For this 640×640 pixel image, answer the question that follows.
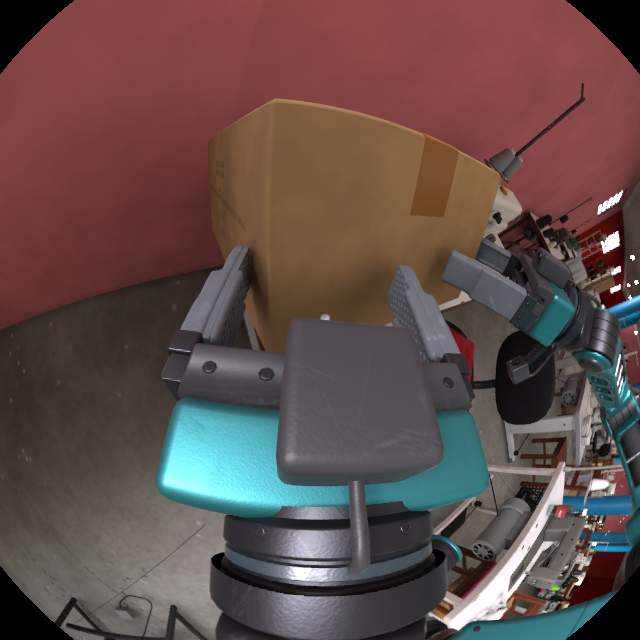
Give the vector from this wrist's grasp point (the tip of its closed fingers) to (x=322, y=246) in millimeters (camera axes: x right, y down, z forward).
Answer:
(-1, -9, -26)

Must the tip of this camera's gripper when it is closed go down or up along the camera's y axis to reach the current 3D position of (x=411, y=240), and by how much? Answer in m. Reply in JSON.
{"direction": "up", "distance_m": 0.027}

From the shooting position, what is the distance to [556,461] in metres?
1.20

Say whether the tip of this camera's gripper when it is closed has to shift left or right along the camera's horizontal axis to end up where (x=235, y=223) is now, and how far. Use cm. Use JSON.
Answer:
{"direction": "left", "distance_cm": 6.8}

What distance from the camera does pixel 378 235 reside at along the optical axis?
5.65 inches

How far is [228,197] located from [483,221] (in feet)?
0.81

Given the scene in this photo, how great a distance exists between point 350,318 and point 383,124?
5.22 inches

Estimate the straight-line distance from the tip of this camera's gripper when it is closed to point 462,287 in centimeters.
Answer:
12.1

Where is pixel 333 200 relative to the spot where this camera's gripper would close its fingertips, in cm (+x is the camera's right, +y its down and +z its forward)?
(0.5, -3.0, -4.1)

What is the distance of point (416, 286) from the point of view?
13.3 centimetres

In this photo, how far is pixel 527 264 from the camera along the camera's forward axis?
18.2 cm

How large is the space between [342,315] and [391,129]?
0.13m

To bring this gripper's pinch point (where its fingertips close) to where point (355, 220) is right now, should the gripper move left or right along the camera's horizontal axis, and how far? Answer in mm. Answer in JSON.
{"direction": "right", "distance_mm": 18}

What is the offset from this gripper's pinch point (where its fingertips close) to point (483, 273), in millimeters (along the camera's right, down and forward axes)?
(128, -6, 5)

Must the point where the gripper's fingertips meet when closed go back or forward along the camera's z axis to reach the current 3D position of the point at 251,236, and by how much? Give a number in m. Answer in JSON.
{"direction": "back", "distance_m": 0.020}

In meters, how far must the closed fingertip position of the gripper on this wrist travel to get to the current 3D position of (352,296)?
0.03

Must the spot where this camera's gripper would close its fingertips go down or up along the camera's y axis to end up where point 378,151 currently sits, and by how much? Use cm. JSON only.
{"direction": "up", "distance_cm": 5.9}

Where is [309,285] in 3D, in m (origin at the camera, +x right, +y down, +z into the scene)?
(-0.006, -0.020, 0.142)

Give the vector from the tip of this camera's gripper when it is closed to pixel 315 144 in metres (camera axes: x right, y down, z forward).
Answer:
(-0.004, -0.049, -0.065)

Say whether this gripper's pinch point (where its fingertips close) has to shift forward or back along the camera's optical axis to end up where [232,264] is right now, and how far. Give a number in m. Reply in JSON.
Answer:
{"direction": "back", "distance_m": 0.031}
